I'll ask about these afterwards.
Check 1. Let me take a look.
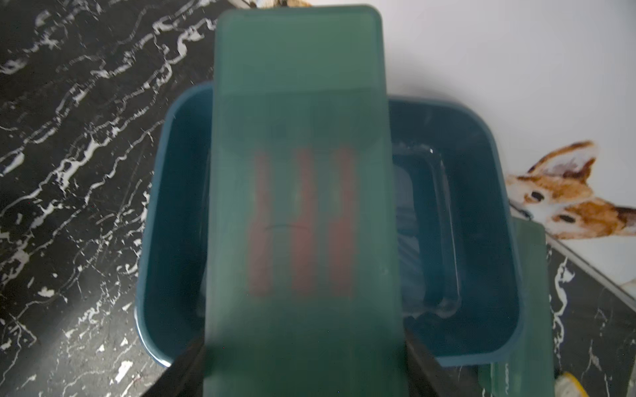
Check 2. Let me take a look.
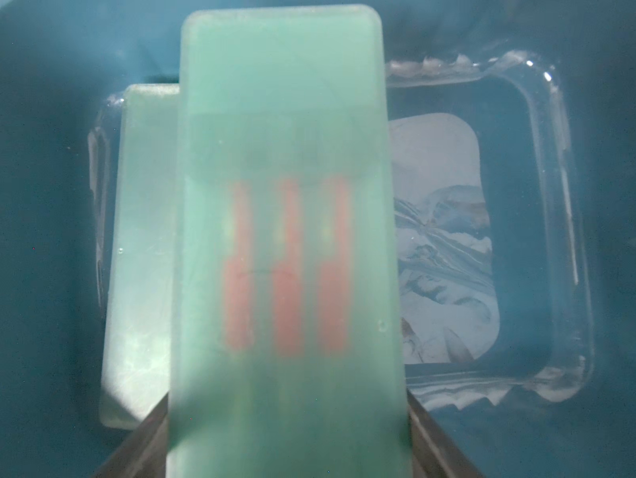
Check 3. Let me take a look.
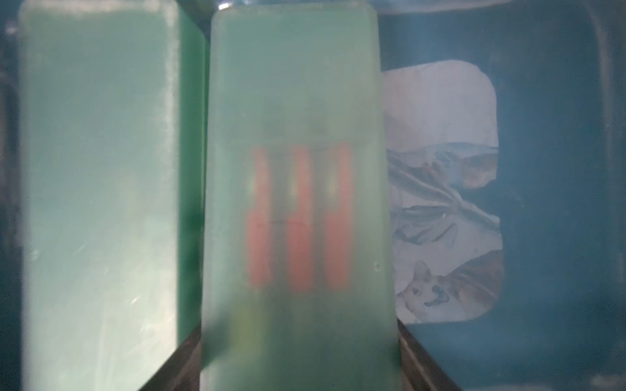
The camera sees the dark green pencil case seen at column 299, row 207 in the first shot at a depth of 8 centimeters.
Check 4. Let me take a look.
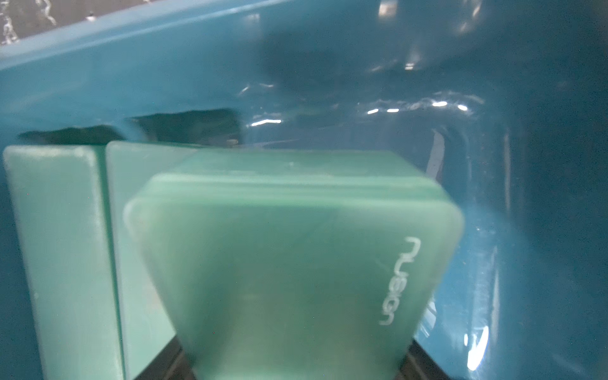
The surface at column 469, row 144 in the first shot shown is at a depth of 25 centimeters.
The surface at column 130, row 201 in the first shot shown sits 27 centimeters from the camera.
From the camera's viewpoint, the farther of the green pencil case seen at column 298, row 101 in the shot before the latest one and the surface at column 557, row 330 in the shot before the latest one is the surface at column 557, row 330 in the shot before the latest one.
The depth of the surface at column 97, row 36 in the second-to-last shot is 9 centimeters.
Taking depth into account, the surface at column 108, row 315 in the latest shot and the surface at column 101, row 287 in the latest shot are 2 centimeters apart.
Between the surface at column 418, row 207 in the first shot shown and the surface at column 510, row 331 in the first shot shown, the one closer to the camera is the surface at column 510, row 331 in the first shot shown.
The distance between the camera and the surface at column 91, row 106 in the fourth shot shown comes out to 10 centimeters.
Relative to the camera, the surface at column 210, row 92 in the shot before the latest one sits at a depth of 8 centimeters.
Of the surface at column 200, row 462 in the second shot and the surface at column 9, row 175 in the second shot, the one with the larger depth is the surface at column 9, row 175 in the second shot.
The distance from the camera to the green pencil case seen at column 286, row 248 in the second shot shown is 8 centimeters.
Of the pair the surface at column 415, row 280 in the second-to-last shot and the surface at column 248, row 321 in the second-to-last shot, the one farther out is the surface at column 415, row 280 in the second-to-last shot.
